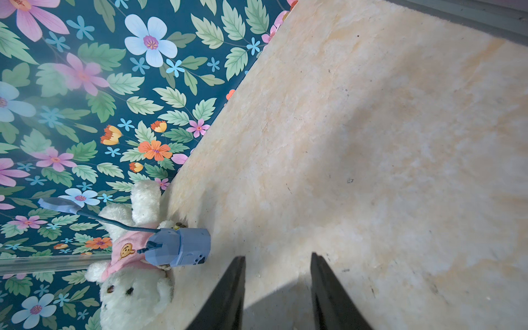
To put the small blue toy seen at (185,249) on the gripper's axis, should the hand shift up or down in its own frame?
down
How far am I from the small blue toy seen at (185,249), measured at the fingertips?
around 28.6cm
